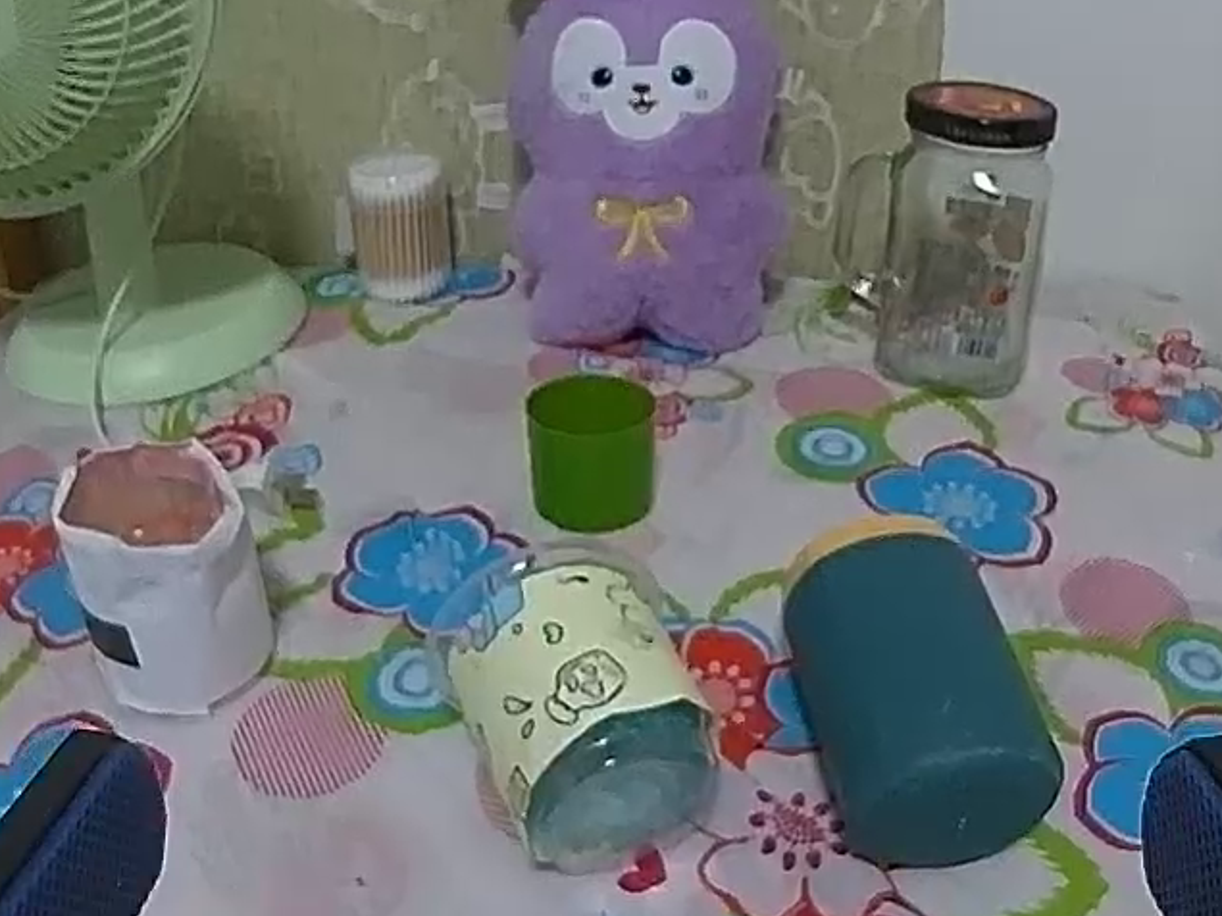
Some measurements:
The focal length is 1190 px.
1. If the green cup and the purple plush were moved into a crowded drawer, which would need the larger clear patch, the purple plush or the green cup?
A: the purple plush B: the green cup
A: the purple plush
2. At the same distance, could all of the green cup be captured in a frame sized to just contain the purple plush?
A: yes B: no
A: yes
